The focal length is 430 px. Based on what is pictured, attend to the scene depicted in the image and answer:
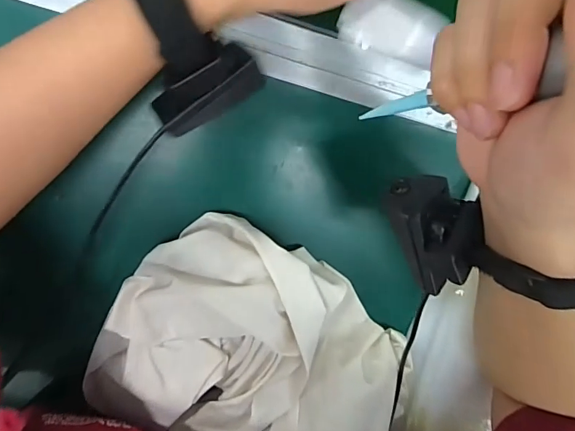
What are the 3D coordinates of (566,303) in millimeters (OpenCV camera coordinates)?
(121, 37, 202)

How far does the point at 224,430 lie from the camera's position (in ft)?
1.087

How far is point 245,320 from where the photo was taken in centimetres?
29.6

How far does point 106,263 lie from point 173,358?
88 mm

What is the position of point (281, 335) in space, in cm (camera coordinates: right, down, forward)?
(-0.6, 7.9, 30.3)

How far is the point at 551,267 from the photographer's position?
7.34 inches

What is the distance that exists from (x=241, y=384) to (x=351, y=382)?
8.1cm

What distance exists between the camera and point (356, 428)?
0.330 m

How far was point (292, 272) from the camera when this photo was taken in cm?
29.6

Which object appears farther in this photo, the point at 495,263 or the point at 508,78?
the point at 495,263

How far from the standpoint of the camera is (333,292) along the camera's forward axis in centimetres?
31.9

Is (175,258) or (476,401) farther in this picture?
(476,401)

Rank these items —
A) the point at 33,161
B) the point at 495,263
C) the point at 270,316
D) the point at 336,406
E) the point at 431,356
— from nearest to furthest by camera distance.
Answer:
the point at 495,263 < the point at 33,161 < the point at 270,316 < the point at 336,406 < the point at 431,356

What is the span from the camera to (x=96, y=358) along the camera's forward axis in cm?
32.7

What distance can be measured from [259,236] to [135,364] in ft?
0.409

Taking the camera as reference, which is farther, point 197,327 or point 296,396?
point 296,396

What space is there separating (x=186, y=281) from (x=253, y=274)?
1.78 inches

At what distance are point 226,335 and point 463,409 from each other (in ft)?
0.690

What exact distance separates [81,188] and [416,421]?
32.0 centimetres

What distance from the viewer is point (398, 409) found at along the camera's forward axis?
0.375 meters

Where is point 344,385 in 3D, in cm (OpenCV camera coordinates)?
(4.0, 12.2, 33.4)

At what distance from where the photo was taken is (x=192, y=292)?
0.289 m

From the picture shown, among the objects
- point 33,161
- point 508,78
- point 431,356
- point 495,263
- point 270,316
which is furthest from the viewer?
point 431,356
